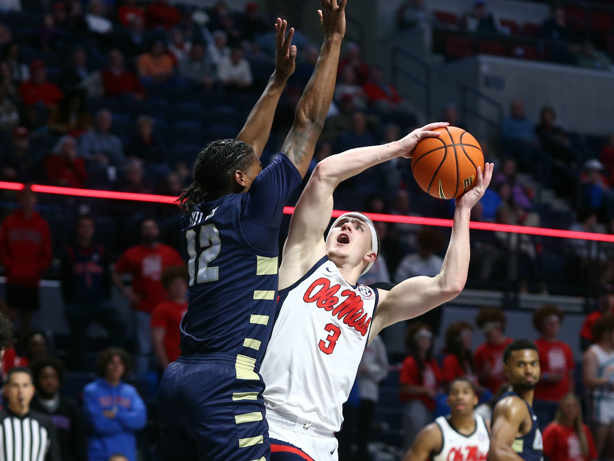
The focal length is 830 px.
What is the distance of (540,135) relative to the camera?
15425mm

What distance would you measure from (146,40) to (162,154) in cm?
336

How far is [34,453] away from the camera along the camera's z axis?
6412 millimetres

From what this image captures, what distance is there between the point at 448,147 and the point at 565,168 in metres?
11.6

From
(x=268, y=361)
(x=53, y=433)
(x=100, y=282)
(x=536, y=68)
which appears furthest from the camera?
(x=536, y=68)

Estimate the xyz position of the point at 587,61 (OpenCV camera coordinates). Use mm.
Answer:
(5944, -3582, 17514)

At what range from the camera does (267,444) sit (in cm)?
331

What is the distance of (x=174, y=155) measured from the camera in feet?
36.7

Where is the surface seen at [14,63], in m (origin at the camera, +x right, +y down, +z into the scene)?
(-3.88, -2.22, 11.01)

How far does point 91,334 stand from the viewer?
9.52 metres

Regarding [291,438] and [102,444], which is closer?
[291,438]

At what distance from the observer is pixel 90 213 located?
382 inches

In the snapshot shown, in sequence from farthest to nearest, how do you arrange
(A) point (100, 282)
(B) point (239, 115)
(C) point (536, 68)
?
(C) point (536, 68) > (B) point (239, 115) > (A) point (100, 282)

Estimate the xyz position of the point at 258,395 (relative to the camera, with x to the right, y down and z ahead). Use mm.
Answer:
(-193, 659, 3311)

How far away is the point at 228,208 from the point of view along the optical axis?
3313mm

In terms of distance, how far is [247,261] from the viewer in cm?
332

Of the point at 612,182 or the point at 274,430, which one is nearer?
the point at 274,430

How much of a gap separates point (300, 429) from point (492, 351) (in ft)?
19.1

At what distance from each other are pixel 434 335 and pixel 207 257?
678 cm

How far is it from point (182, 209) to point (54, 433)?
3.68 metres

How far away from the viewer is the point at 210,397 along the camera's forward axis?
3.16m

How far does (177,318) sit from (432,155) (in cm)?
457

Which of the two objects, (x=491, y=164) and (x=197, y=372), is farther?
(x=491, y=164)
